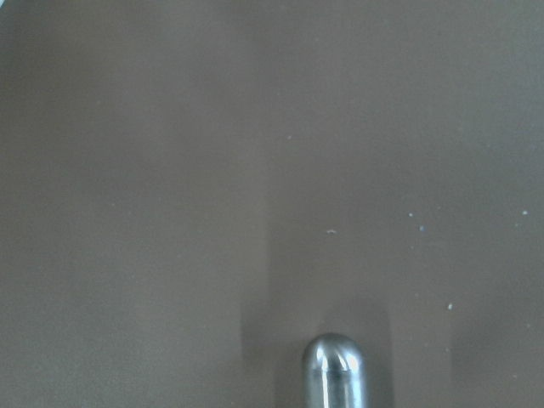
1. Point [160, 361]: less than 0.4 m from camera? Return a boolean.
true
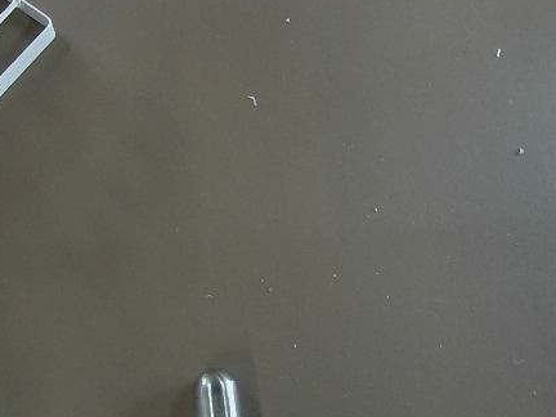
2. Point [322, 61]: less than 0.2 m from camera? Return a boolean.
false
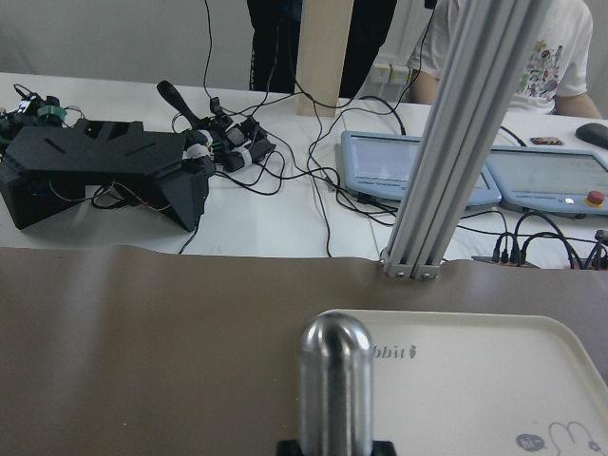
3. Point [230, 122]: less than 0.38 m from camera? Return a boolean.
false
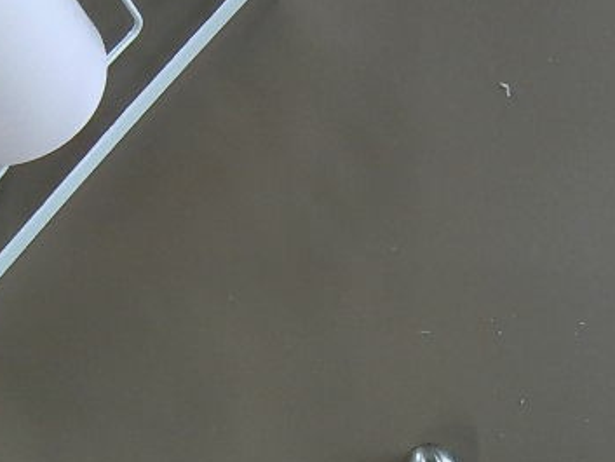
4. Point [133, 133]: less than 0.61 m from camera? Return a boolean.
true
